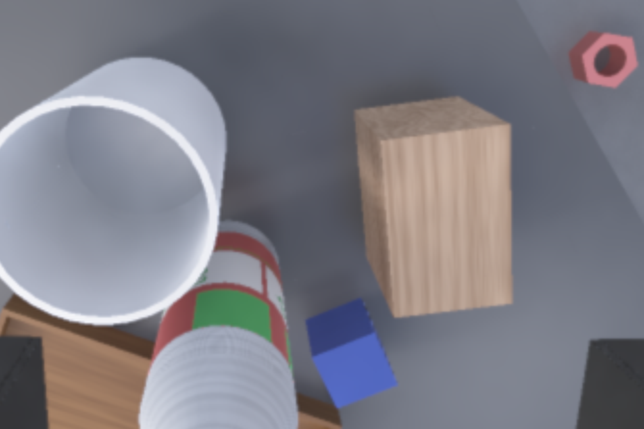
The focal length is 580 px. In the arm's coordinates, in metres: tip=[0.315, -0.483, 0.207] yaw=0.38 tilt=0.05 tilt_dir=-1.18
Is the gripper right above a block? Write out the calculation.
Block: pixel (437, 204)
Spot straight below the gripper: (266, 112)
Offset right in the image ≈ 0.075 m
Offset up in the image ≈ -0.028 m
Image right, in the arm's axes = (cos(yaw), sin(yaw)) = (cos(0.38), sin(0.38)) = (0.929, 0.371)
Image up, in the arm's axes = (-sin(yaw), cos(yaw)) = (-0.371, 0.929)
Move = offset right × image right + offset up × image up = 0.075 × (0.929, 0.371) + (-0.028) × (-0.371, 0.929) = (0.080, 0.002) m
Target = tip + move = (0.315, -0.483) + (0.080, 0.002) = (0.395, -0.481) m
Distance to move = √(0.080² + 0.002²) = 0.080 m
Lined up (within 0.02 m)? 0.080 ≥ 0.02, so no
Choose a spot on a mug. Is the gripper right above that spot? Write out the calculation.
Mug: pixel (102, 193)
Spot straight below the gripper: (266, 112)
Offset right in the image ≈ -0.090 m
Offset up in the image ≈ -0.046 m
Image right, in the arm's axes = (cos(yaw), sin(yaw)) = (cos(0.38), sin(0.38)) = (0.929, 0.371)
Image up, in the arm's axes = (-sin(yaw), cos(yaw)) = (-0.371, 0.929)
Move = offset right × image right + offset up × image up = -0.090 × (0.929, 0.371) + (-0.046) × (-0.371, 0.929) = (-0.067, -0.076) m
Target = tip + move = (0.315, -0.483) + (-0.067, -0.076) = (0.248, -0.559) m
Distance to move = √((-0.067)² + (-0.076)²) = 0.101 m
Lined up (within 0.02 m)? 0.101 ≥ 0.02, so no
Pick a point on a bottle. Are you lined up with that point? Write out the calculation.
Bottle: pixel (220, 412)
Spot straight below the gripper: (266, 112)
Offset right in the image ≈ -0.020 m
Offset up in the image ≈ -0.073 m
Image right, in the arm's axes = (cos(yaw), sin(yaw)) = (cos(0.38), sin(0.38)) = (0.929, 0.371)
Image up, in the arm's axes = (-sin(yaw), cos(yaw)) = (-0.371, 0.929)
Move = offset right × image right + offset up × image up = -0.020 × (0.929, 0.371) + (-0.073) × (-0.371, 0.929) = (0.009, -0.075) m
Target = tip + move = (0.315, -0.483) + (0.009, -0.075) = (0.324, -0.558) m
Distance to move = √(0.009² + (-0.075)²) = 0.076 m
Lined up (within 0.02 m)? 0.076 ≥ 0.02, so no
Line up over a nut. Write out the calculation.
Nut: pixel (614, 66)
Spot straight below the gripper: (266, 112)
Offset right in the image ≈ 0.181 m
Offset up in the image ≈ 0.028 m
Image right, in the arm's axes = (cos(yaw), sin(yaw)) = (cos(0.38), sin(0.38)) = (0.929, 0.371)
Image up, in the arm's axes = (-sin(yaw), cos(yaw)) = (-0.371, 0.929)
Move = offset right × image right + offset up × image up = 0.181 × (0.929, 0.371) + 0.028 × (-0.371, 0.929) = (0.158, 0.093) m
Target = tip + move = (0.315, -0.483) + (0.158, 0.093) = (0.473, -0.390) m
Distance to move = √(0.158² + 0.093²) = 0.183 m
Already lined up (within 0.02 m)? 0.183 ≥ 0.02, so no
